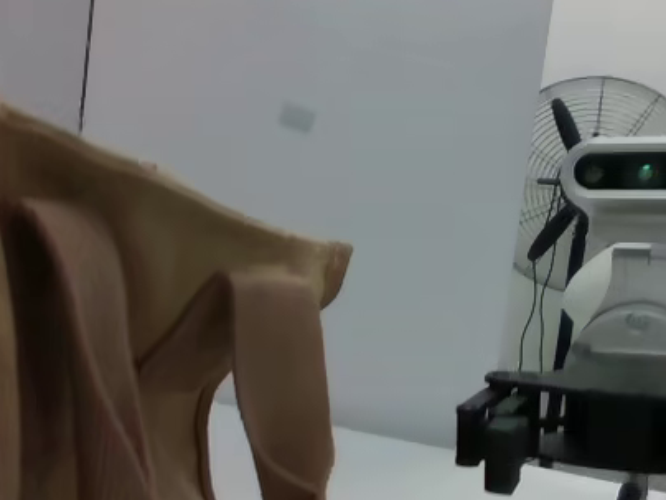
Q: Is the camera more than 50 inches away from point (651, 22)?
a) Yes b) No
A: a
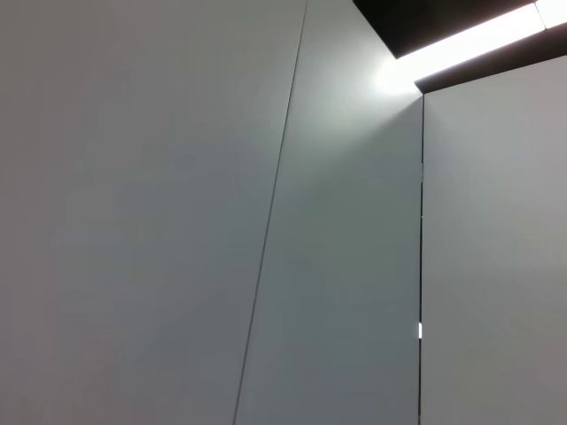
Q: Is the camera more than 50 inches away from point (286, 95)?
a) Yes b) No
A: b
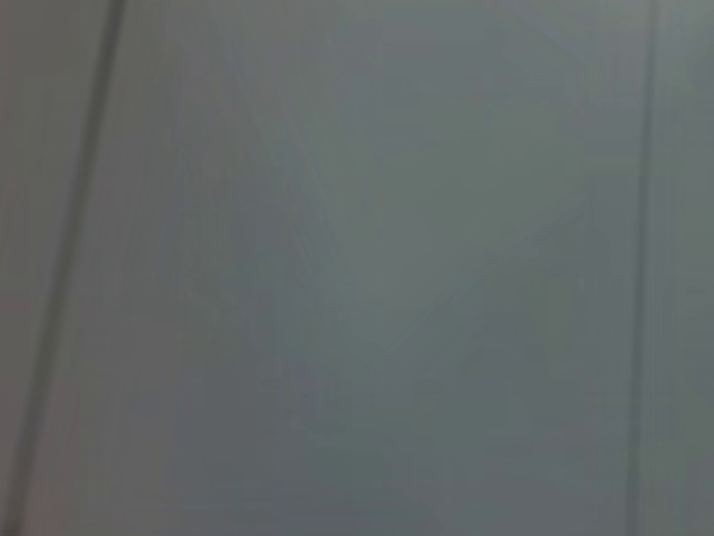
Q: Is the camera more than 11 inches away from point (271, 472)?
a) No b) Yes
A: b
